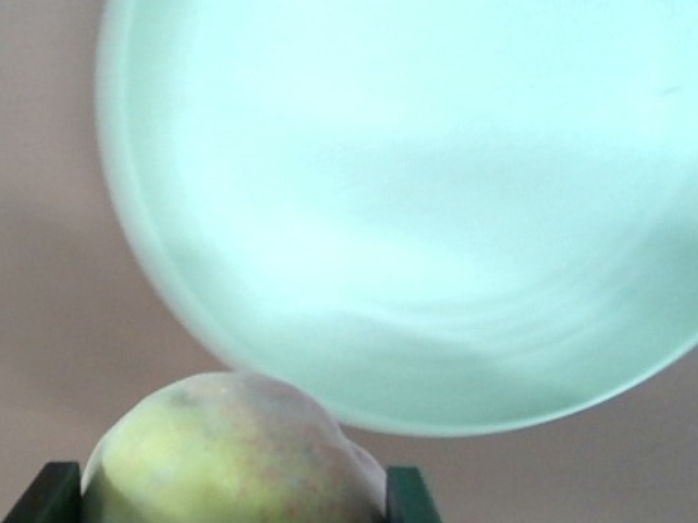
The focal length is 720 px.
Between the spot at pixel <371, 511> and the spot at pixel <221, 361>, which is nearer the lens?
=> The closer one is the spot at pixel <371, 511>.
Please tell me the depth of the spot at pixel <487, 267> as seen from the camera.
=> It's 26.6 cm away.
If I'm looking through this camera, how far away is the spot at pixel <558, 376>?
=> It's roughly 26.5 cm from the lens.
Calculate the distance from the spot at pixel <221, 361> to the spot at pixel <529, 137>.
=> My estimate is 14.1 cm.
Need to know the nearer one: the spot at pixel <258, 94> or the spot at pixel <660, 522>.
=> I'd say the spot at pixel <258, 94>.
